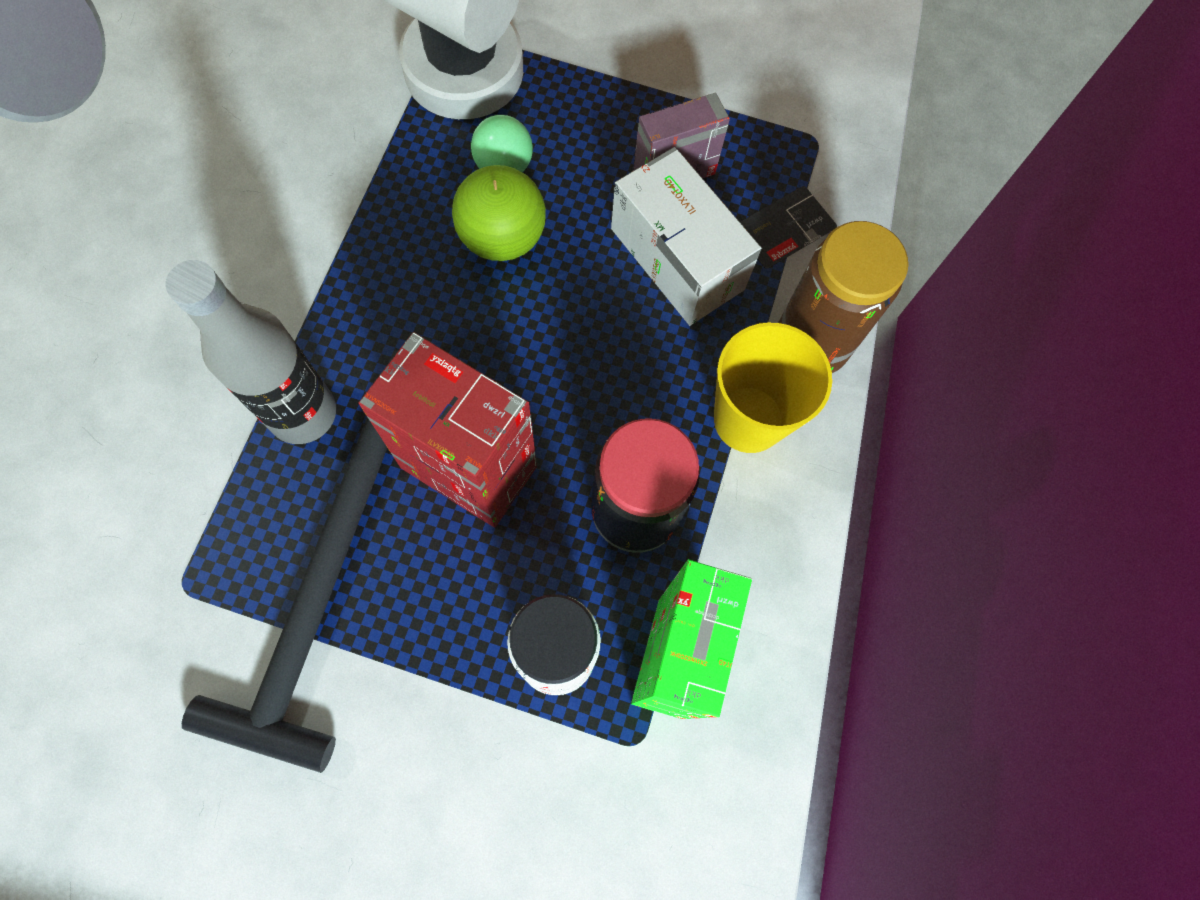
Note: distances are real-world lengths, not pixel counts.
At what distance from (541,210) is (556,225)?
2.27 inches

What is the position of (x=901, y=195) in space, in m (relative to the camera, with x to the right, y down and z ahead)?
(0.605, -0.511, 1.747)

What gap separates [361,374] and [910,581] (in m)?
0.875

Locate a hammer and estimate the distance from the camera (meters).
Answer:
[297,634], 0.672 meters

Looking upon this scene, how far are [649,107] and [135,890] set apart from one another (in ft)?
2.623

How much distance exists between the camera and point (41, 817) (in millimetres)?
651

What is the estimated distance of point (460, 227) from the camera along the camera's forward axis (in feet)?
2.474

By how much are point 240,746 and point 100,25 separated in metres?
0.486

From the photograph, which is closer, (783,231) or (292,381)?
(292,381)

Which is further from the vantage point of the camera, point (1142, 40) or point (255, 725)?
point (1142, 40)

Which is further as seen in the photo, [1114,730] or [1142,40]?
[1142,40]

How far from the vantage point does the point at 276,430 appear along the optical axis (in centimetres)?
71.3

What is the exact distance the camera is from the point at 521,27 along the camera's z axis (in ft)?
2.908

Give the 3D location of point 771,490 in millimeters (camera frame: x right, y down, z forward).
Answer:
(147, 35, 747)

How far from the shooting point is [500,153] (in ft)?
2.567

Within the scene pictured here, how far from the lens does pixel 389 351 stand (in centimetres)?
77.3

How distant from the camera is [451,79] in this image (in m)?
0.820

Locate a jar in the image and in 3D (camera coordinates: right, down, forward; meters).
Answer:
[554, 643], at (-0.029, 0.124, 0.557)

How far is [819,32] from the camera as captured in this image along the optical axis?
0.897 metres
